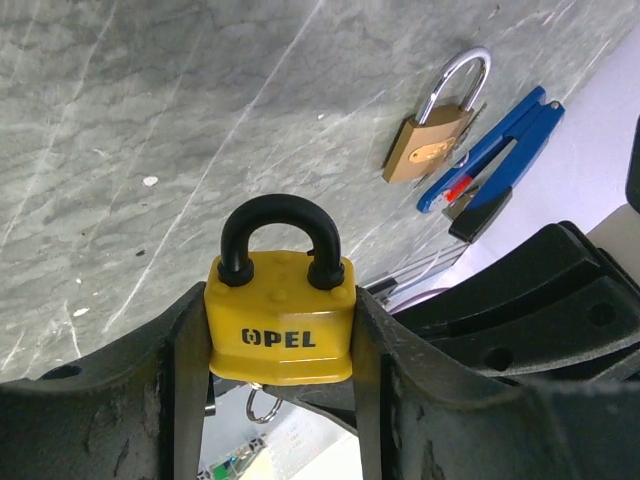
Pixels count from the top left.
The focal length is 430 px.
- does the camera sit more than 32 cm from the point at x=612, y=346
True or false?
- False
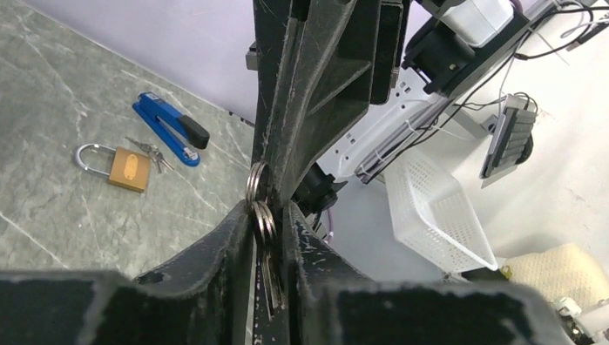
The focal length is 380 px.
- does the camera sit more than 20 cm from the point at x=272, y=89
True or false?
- False
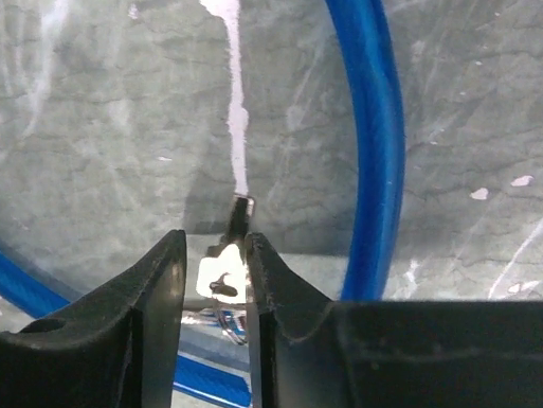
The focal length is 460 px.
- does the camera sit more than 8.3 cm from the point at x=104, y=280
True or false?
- True
